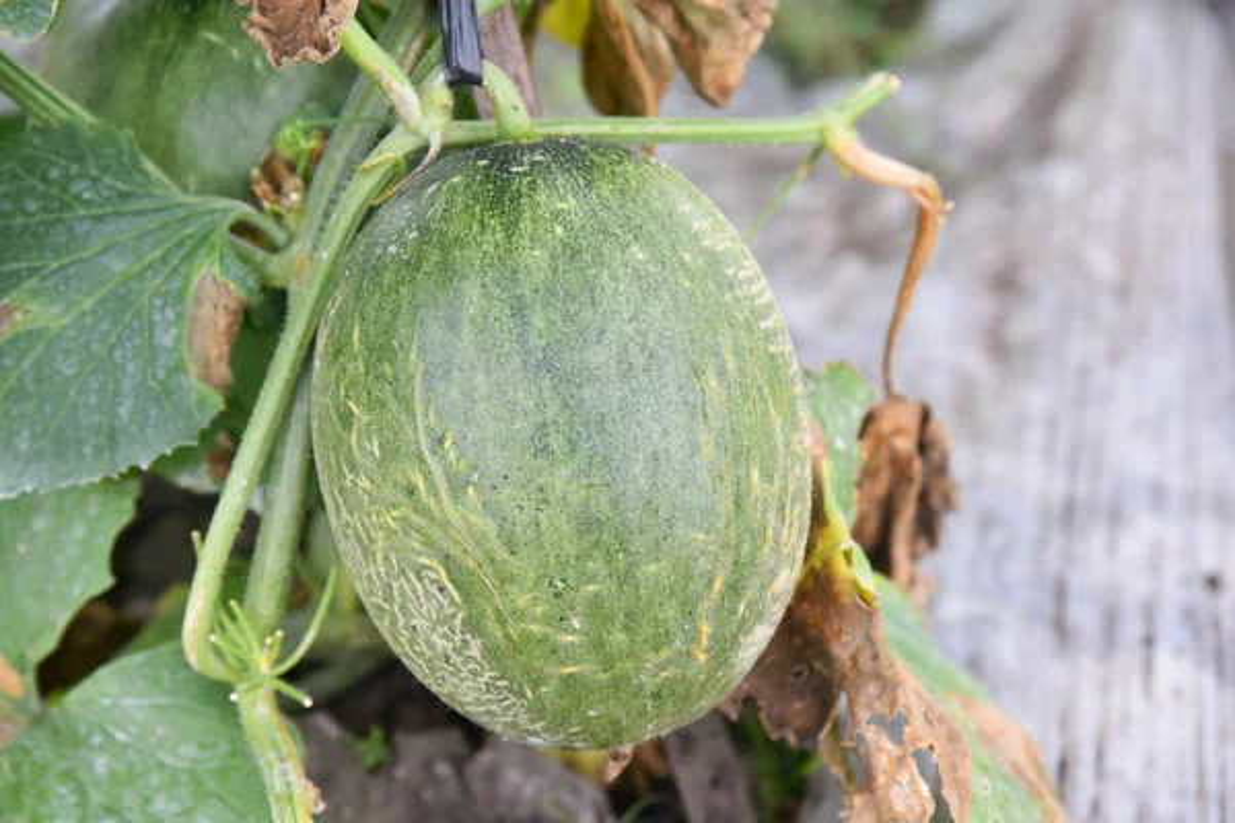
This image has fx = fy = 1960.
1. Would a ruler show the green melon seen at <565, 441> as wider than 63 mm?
Yes
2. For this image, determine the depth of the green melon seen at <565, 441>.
Approx. 505 mm
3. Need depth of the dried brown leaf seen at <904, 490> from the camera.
Approx. 713 mm
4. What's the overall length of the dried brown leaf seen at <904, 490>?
Approx. 69 mm
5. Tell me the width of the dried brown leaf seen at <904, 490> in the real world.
Approx. 36 mm
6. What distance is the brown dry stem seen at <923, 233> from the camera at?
Approx. 640 mm
